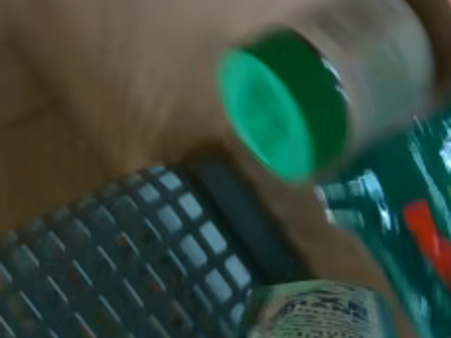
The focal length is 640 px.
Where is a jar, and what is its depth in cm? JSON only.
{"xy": [327, 81], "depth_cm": 27.0}
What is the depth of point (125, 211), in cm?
52.7
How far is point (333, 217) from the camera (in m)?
0.43
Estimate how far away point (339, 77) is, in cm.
27.2
